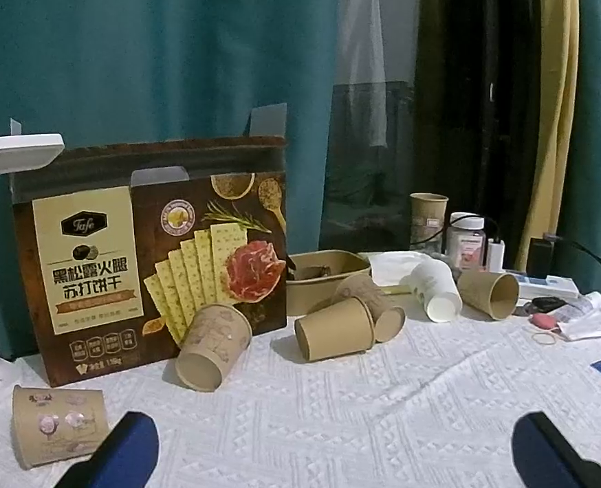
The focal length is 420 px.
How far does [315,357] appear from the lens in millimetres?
494

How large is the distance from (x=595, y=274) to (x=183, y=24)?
4.023 feet

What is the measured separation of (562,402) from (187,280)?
0.471m

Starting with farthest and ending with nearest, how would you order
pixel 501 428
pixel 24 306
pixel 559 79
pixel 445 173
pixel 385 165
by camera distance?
pixel 385 165, pixel 445 173, pixel 559 79, pixel 24 306, pixel 501 428

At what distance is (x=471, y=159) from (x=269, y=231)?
37.82 inches

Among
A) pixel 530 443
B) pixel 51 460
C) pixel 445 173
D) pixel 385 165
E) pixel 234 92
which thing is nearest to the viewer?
pixel 530 443

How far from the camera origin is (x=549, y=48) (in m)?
0.949

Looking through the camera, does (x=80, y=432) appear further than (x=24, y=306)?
No

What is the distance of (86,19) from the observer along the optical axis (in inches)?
17.52

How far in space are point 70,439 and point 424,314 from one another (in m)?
0.521

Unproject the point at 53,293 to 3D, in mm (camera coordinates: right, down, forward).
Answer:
(-277, 47, 412)

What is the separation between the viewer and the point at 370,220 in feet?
5.098

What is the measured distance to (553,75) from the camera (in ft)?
3.149

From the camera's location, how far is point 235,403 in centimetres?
42.5

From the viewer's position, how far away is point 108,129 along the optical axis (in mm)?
517

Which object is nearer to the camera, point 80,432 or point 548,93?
point 80,432

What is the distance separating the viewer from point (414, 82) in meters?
1.389

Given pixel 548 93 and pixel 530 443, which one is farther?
pixel 548 93

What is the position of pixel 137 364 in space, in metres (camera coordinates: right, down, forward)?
(-0.204, 0.144, 0.482)

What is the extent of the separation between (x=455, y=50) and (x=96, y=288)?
4.239 feet

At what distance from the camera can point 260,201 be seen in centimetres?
53.5

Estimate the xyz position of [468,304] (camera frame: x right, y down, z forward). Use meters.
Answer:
(0.281, 0.098, 0.663)

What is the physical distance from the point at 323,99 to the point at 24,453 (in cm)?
60.0
